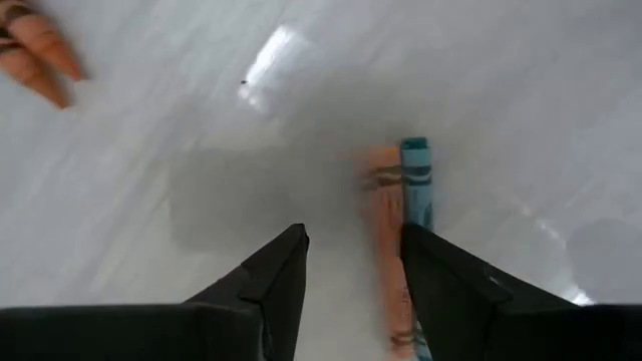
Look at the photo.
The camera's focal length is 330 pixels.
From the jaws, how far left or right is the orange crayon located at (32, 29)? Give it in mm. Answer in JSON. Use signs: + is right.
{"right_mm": -80}
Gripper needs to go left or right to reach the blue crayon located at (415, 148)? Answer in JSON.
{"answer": "right"}
